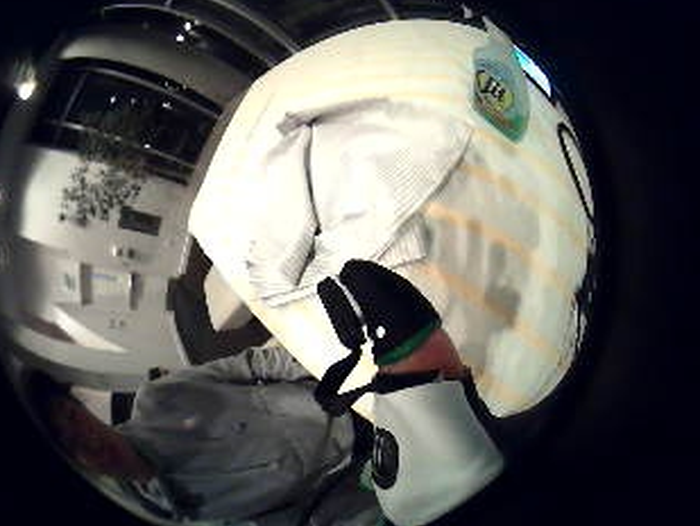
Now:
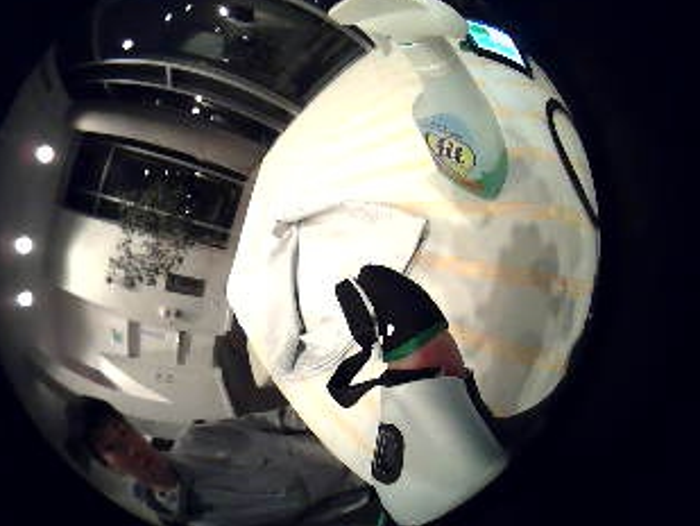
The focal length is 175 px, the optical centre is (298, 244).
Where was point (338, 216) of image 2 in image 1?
[365, 115]
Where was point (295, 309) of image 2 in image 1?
[308, 203]
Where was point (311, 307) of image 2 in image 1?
[328, 202]
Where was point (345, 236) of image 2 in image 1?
[378, 132]
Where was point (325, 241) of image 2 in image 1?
[349, 136]
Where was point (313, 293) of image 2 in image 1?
[332, 187]
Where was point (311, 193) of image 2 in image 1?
[325, 103]
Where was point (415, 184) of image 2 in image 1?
[452, 107]
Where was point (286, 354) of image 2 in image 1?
[292, 259]
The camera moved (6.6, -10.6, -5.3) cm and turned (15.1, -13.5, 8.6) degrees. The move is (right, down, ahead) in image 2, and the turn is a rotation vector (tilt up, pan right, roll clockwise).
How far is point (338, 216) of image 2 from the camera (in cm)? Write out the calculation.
In image 1: (365, 115)
Lens distortion: too large to triangulate
Depth ≈ 28.4 cm
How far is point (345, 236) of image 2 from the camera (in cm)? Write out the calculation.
In image 1: (378, 132)
Lens distortion: too large to triangulate
Depth ≈ 25.9 cm
